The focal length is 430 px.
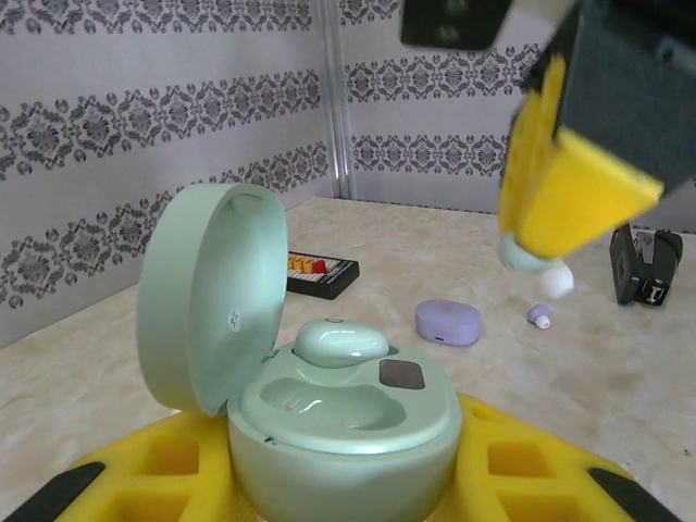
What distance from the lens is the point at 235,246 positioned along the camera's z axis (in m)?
0.086

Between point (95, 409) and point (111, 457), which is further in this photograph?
point (95, 409)

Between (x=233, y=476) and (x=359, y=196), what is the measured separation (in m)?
0.873

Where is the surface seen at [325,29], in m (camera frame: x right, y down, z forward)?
(-0.028, -0.431, 0.780)

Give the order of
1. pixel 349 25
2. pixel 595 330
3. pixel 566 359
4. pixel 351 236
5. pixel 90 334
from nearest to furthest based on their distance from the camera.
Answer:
pixel 566 359
pixel 595 330
pixel 90 334
pixel 351 236
pixel 349 25

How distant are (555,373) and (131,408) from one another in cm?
34.6

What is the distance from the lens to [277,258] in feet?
0.335

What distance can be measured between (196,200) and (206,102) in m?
0.632

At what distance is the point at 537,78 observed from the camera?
0.175m

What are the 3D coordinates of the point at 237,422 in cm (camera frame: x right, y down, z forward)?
(-1.6, 2.4, 6.4)

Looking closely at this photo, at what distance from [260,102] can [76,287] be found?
0.403 meters

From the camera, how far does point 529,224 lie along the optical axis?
0.449 ft

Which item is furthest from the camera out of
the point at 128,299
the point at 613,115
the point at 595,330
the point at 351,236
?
the point at 351,236

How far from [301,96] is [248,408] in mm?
798

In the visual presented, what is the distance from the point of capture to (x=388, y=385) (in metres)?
0.077

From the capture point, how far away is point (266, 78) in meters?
0.715

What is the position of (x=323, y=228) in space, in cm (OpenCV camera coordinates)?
(-2.8, -5.7, 69.2)

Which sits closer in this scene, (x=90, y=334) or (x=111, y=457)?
(x=111, y=457)

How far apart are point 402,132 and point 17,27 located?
0.580 m

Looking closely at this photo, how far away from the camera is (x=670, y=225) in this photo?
2.028ft

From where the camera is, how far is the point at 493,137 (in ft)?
2.337

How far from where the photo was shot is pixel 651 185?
0.117 metres
